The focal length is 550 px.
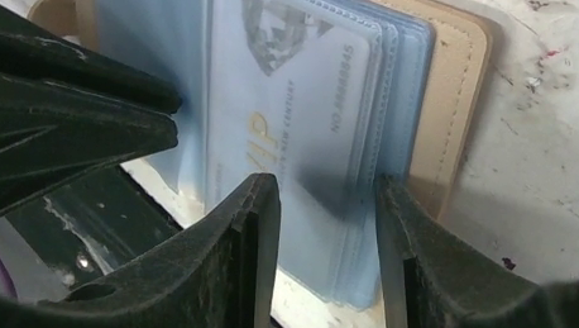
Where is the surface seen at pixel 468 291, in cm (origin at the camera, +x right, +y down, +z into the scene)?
(2.4, 1.7, 7.2)

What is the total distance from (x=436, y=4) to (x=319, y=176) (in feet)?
0.204

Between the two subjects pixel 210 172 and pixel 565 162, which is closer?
pixel 565 162

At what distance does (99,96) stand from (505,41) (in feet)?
0.399

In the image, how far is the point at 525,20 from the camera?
0.367 ft

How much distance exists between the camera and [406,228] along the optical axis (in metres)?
0.101

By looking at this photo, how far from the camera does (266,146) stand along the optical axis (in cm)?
17.3

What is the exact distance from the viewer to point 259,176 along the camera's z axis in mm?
143

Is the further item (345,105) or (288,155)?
(288,155)

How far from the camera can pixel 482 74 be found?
0.398 ft

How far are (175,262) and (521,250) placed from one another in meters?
0.089

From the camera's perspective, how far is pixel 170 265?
0.089m

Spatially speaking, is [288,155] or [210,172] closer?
[288,155]

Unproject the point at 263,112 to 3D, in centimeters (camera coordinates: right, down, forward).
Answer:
(-0.7, -1.6, 16.7)

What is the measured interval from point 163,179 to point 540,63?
15.8cm

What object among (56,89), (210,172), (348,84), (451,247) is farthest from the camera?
(210,172)

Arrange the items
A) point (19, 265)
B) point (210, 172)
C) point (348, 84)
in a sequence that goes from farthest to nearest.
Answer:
point (19, 265)
point (210, 172)
point (348, 84)

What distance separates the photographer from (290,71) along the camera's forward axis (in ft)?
0.502

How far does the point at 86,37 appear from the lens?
0.221 meters

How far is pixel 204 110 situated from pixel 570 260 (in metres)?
0.120

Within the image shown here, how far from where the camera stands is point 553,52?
11.1 centimetres

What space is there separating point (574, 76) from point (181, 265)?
3.42 inches

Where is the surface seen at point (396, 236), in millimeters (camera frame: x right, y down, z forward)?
(19, 13, 98)
